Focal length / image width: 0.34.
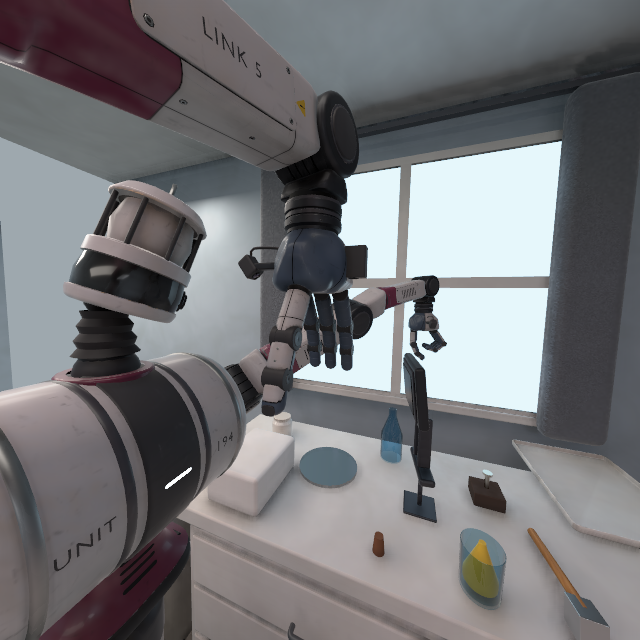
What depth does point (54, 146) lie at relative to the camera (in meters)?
1.924

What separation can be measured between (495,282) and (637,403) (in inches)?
36.24

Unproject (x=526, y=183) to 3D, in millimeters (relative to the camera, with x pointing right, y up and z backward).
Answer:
(1082, 715, -1274)

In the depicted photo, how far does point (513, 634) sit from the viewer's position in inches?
21.74

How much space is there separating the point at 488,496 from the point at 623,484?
67.9 centimetres

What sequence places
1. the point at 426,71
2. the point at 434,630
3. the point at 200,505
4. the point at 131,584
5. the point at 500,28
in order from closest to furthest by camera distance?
the point at 131,584 → the point at 434,630 → the point at 200,505 → the point at 500,28 → the point at 426,71

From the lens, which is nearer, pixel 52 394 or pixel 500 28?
pixel 52 394

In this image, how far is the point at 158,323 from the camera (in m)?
2.425

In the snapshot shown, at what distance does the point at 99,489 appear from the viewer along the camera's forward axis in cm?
22.4

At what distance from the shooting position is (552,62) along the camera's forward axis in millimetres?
1174

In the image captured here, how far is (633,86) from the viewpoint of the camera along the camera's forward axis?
1.039 metres

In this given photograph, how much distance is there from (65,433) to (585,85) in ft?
6.703

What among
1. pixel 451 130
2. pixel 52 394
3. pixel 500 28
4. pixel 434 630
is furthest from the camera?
pixel 451 130

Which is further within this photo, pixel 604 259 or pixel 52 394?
pixel 604 259

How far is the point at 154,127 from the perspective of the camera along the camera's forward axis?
5.526ft

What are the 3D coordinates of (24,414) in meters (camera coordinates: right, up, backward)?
(-0.268, -0.086, -0.221)

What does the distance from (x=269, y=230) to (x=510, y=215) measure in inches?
56.34

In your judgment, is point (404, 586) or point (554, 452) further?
point (554, 452)

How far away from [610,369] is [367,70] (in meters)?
1.861

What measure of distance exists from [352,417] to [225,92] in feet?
6.124

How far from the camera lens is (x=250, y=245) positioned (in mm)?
1993

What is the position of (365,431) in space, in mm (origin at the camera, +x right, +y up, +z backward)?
(328, -803, -1751)

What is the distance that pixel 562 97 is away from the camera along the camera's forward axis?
127.0cm
